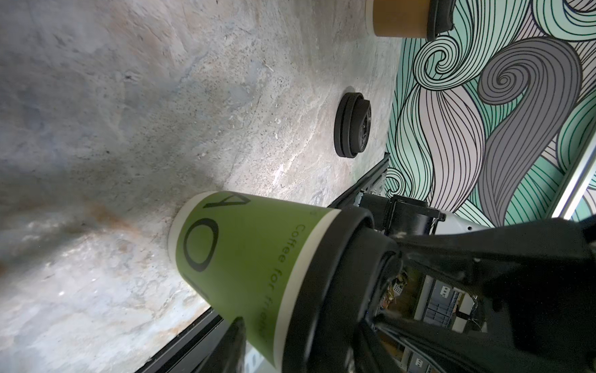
Which one is farther, camera-wise: point [175, 153] or the tapered green coffee cup at [242, 257]? Answer in a sentence.
Answer: Comparing how far point [175, 153] and the tapered green coffee cup at [242, 257] are from the camera, the farther is point [175, 153].
How far do you reckon point [175, 153] is from the tapered green coffee cup at [242, 257]? Answer in a sentence.
Answer: Between point [175, 153] and the tapered green coffee cup at [242, 257], the distance is 7.7 centimetres.
Point [459, 141] farther than point [132, 237] by? Answer in a sentence.
Answer: The range offset of point [459, 141] beyond point [132, 237] is 49.3 centimetres.
camera to point [98, 179] distance pls
Answer in a sentence.
Answer: The depth of point [98, 179] is 10.7 centimetres.
I want the one farther from the camera, point [185, 233] or point [309, 118]. Answer in a sentence.
Answer: Out of point [185, 233] and point [309, 118], the one further from the camera is point [309, 118].
What's the camera depth reading for point [90, 354]? Answer in a sentence.
Answer: Seen from the camera, point [90, 354] lies at a depth of 11.6 centimetres.
